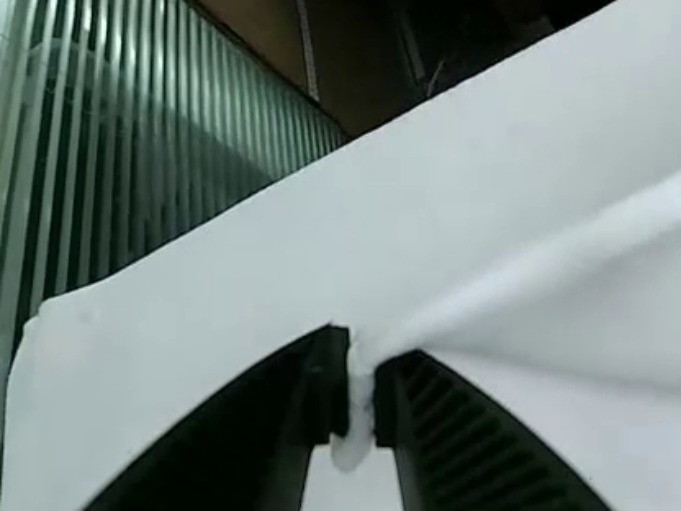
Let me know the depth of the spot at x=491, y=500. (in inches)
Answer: 3.6 inches.
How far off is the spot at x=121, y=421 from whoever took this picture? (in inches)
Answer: 22.0 inches.
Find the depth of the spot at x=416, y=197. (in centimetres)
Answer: 46.4 centimetres.
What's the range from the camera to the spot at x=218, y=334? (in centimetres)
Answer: 53.0 centimetres.
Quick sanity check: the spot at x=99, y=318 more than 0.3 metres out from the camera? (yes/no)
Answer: Yes.
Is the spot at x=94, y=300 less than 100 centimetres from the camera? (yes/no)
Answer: Yes.
